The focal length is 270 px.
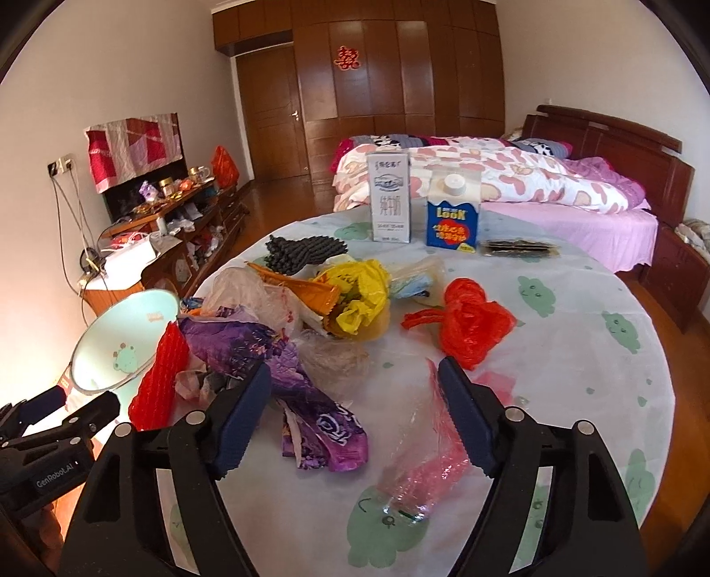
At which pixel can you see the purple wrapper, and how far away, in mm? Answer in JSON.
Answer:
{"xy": [284, 377], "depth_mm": 152}

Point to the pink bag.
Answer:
[437,448]

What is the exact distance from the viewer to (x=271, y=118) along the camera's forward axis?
10.503 feet

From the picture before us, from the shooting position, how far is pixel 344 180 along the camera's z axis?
3.626 ft

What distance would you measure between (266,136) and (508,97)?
3.44 metres

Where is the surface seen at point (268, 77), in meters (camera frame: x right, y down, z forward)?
(-1.141, -2.954, 2.808)

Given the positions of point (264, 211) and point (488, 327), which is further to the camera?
point (264, 211)

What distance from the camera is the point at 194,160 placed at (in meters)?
2.11

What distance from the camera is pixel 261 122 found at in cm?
323.1

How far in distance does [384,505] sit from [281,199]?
119.15 inches

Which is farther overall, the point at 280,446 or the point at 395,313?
the point at 395,313

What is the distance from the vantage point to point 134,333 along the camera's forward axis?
1.226ft

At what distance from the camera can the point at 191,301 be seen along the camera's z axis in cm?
25.8

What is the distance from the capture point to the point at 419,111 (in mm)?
2757

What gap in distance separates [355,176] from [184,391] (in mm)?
1019

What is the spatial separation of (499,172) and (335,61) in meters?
2.75

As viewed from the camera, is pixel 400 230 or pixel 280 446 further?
pixel 400 230

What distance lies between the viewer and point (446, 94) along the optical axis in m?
2.61

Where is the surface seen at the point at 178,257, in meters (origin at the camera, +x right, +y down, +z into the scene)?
(-0.885, -0.172, 1.196)

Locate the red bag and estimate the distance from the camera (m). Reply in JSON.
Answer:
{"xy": [470, 323], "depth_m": 0.184}
